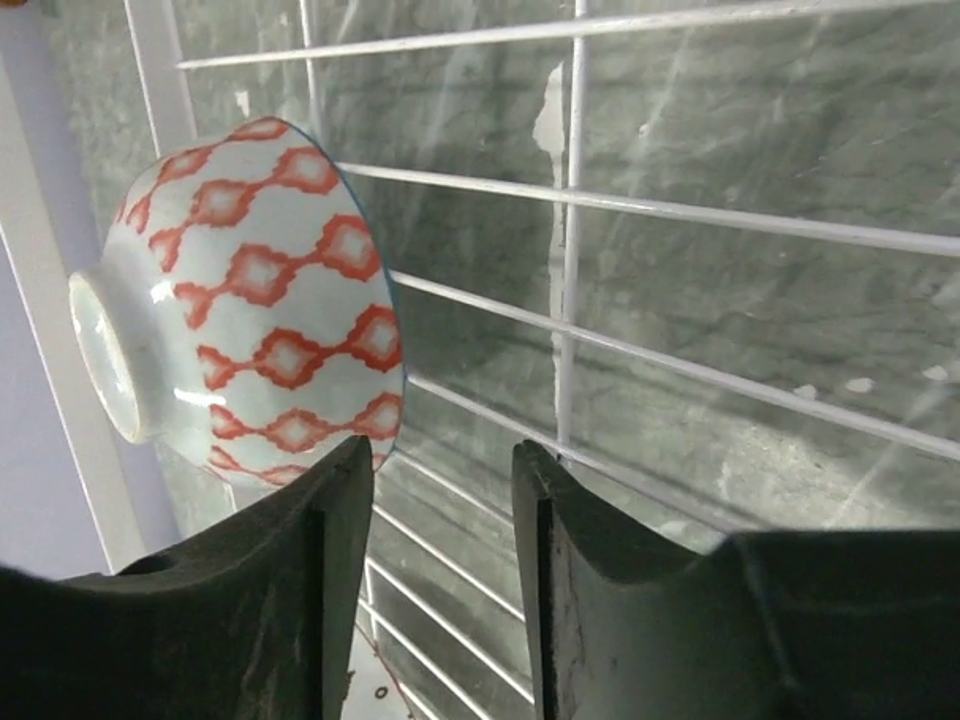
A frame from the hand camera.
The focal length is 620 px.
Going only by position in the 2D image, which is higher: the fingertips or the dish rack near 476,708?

The fingertips

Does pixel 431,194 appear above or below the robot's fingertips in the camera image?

Above

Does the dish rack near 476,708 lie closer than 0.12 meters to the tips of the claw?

No

